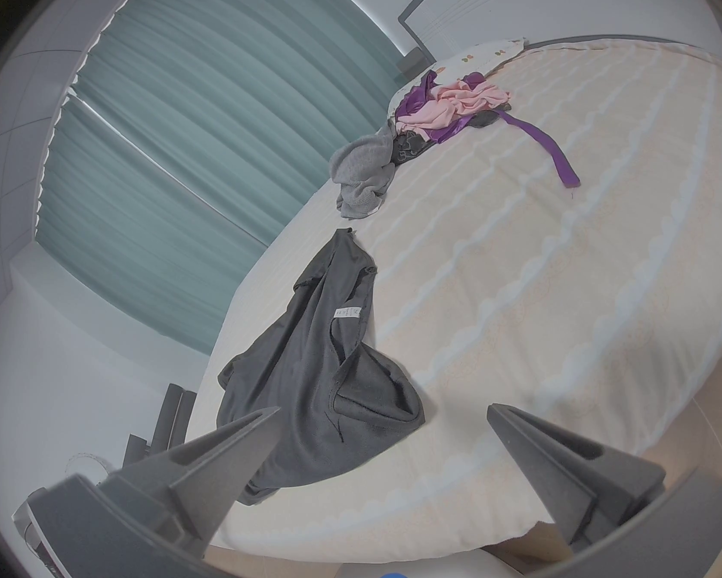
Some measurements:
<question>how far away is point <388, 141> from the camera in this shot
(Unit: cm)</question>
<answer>48.0 cm or so.</answer>
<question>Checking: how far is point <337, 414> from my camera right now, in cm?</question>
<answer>The camera is 21.0 cm from point <337, 414>.</answer>
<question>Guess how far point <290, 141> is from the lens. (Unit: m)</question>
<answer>Approximately 1.359 m.</answer>
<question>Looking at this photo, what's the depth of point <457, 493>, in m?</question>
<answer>It's about 0.103 m away.</answer>
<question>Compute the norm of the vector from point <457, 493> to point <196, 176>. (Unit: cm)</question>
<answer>They're about 199.5 cm apart.</answer>
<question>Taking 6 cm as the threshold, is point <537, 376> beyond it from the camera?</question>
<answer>yes</answer>
